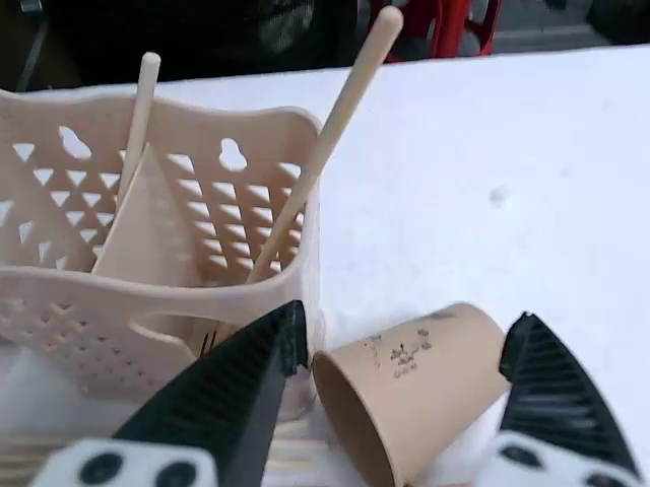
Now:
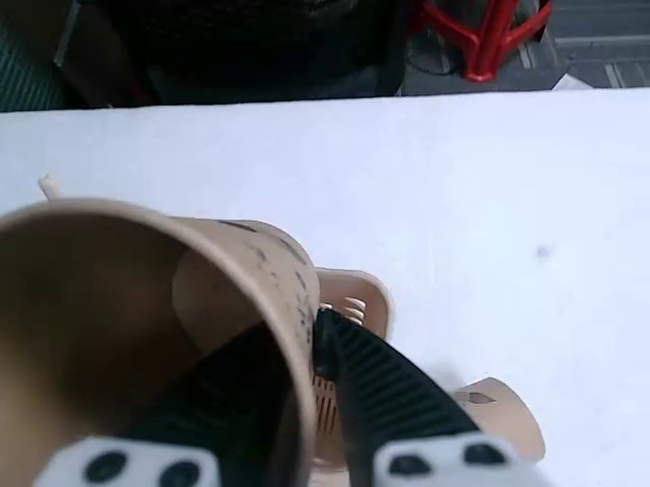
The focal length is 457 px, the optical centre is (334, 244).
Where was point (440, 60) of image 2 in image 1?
hidden
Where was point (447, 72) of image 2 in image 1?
hidden
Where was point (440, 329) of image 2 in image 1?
[408, 271]
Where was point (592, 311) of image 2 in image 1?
[562, 246]
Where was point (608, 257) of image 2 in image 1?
[573, 196]
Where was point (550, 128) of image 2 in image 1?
[504, 88]
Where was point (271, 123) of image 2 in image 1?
[228, 94]
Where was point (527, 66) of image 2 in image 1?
hidden
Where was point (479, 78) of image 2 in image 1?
hidden
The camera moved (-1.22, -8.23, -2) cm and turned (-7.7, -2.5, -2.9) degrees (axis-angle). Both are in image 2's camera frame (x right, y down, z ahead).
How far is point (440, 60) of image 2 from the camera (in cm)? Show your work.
In image 1: hidden, so can't triangulate
Depth by eye ≈ 126.5 cm
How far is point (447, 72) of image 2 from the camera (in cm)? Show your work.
In image 1: hidden, so can't triangulate
Depth by eye ≈ 124.7 cm
